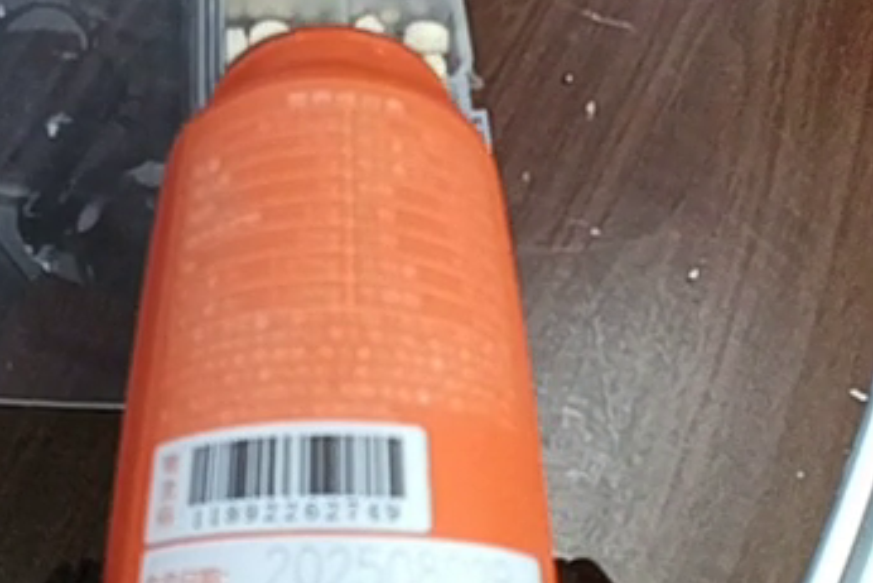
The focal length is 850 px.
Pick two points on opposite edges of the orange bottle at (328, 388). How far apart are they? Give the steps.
Actual span ≈ 4.4 cm
Edges: (129, 388), (531, 388)
Span in the image = 531 - 129 = 402 px
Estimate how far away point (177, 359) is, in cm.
8.8
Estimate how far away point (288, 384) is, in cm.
8.0
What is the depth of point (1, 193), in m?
0.203
